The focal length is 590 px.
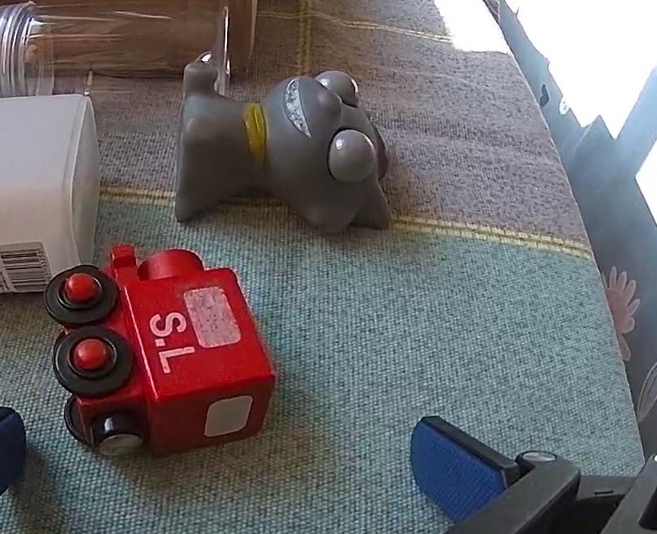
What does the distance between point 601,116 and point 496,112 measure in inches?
23.25

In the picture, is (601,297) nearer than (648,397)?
Yes

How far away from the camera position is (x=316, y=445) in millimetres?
153

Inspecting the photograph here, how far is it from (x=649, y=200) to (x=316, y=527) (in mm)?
650

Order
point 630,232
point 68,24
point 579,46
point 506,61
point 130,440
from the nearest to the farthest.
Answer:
point 130,440
point 68,24
point 506,61
point 630,232
point 579,46

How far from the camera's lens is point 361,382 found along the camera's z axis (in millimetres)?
168

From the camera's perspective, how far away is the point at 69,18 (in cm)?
18.9

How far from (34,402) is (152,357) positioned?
1.75 inches

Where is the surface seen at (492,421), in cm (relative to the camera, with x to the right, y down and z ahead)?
(4.9, 4.4, 16.7)

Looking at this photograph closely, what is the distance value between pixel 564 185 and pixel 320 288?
130 millimetres

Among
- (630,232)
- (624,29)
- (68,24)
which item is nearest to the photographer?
(68,24)

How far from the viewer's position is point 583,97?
81.3cm

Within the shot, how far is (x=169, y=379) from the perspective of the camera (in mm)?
127

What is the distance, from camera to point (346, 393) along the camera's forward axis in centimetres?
16.5

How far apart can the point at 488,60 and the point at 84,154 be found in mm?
230

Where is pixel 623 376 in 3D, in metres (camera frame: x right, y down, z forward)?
(0.103, 0.036, 0.186)

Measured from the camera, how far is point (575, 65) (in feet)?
2.78

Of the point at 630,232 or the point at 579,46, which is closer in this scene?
the point at 630,232

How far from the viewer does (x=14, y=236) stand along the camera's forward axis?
0.14m

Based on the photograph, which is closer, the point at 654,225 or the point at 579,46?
the point at 654,225

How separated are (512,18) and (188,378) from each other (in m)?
1.17

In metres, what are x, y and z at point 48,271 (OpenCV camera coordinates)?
(-0.077, 0.001, 0.153)

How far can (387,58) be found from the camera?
0.29 meters
